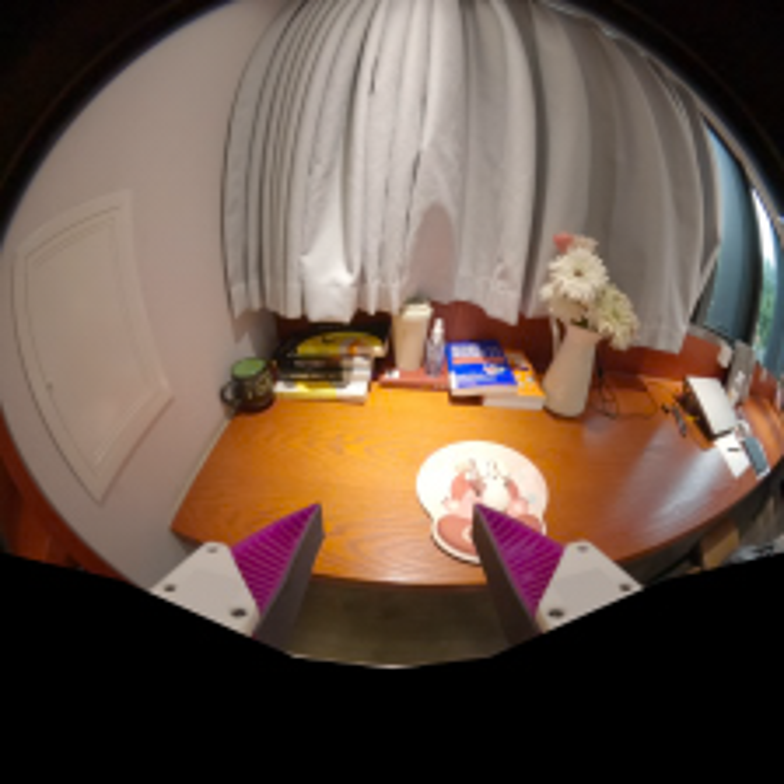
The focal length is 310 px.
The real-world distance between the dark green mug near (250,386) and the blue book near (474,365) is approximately 0.50 metres.
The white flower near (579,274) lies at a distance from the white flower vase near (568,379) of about 0.24 metres.
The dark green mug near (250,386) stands 0.10 metres high.
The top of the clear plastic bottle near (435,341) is 0.15 metres above the table.
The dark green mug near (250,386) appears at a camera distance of 0.59 metres.
